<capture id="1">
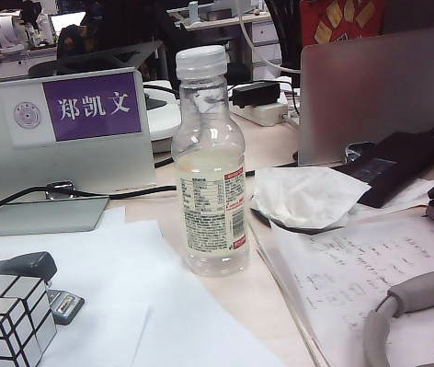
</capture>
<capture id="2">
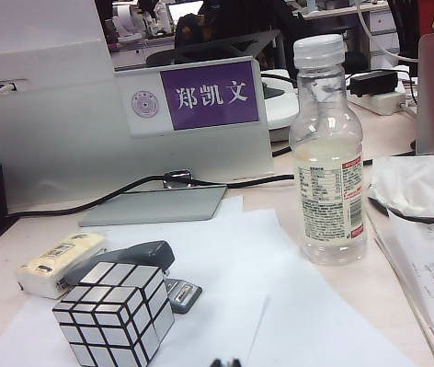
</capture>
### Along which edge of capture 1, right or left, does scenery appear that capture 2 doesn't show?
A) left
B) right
B

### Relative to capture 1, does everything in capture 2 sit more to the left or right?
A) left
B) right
B

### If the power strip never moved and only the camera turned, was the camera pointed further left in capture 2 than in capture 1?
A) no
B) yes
B

